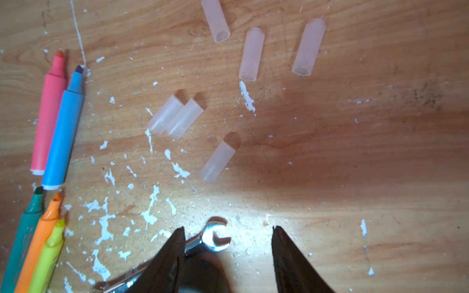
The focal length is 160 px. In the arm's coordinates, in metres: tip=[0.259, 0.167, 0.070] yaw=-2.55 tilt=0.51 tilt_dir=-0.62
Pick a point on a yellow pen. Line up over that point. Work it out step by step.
Yellow pen: at (47, 256)
Spot straight below the gripper: (239, 201)
Gap right in the image ≈ -0.197 m
Gap up in the image ≈ -0.060 m
Image right, in the arm's axes = (cos(yaw), sin(yaw)) = (cos(-2.55), sin(-2.55)) = (-0.830, -0.558)
Image up, in the arm's axes = (-sin(yaw), cos(yaw)) = (0.558, -0.830)
Move = gap right * image right + gap up * image up = -0.197 * (-0.830, -0.558) + (-0.060) * (0.558, -0.830) = (0.130, 0.160) m
Goal = tip + move = (0.259, 0.167) + (0.130, 0.160) = (0.389, 0.327) m
Length of the move = sqrt(0.130^2 + 0.160^2) = 0.206 m
Lined up to begin with (within 0.02 m)? 0.206 >= 0.02, so no
